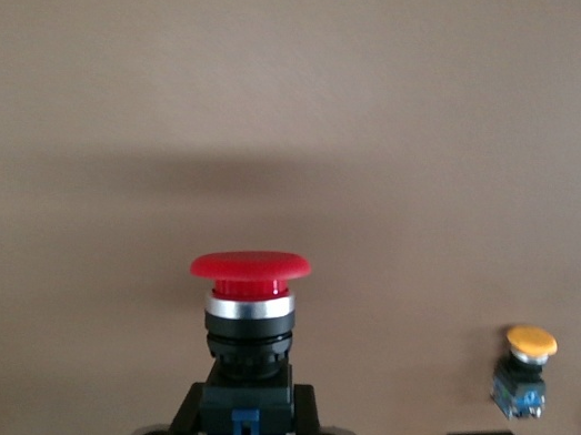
Prompt: Splitting the photo down the middle, which half would be wrong to throw away if the orange-yellow button located at x=524, y=370 is needed, left or right?
Response: right

Prompt: If this photo were printed on thin paper and viewed from the back against a light, which side would the orange-yellow button located at x=524, y=370 be on, left or right?
Response: left

